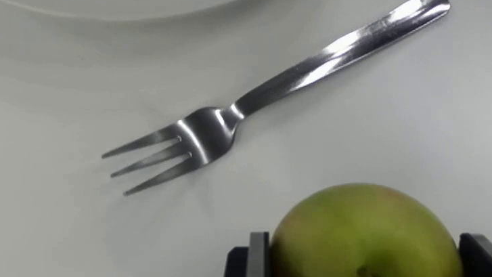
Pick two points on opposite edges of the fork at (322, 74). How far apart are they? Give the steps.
Real size: about 17.8 cm
Edge pixels: (128, 173), (447, 12)
Size in pixels = sqrt((447 - 128)^2 + (173 - 12)^2) = 357 px
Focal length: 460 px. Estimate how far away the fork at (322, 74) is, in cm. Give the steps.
Distance from the camera = focal length * real size / size in pixels = 460 * 17.8 / 357 = 22.9 cm
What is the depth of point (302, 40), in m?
0.229
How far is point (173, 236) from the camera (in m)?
0.212
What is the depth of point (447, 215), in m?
0.225
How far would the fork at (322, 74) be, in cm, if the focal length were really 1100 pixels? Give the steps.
Distance from the camera = focal length * real size / size in pixels = 1100 * 17.8 / 357 = 54.8 cm
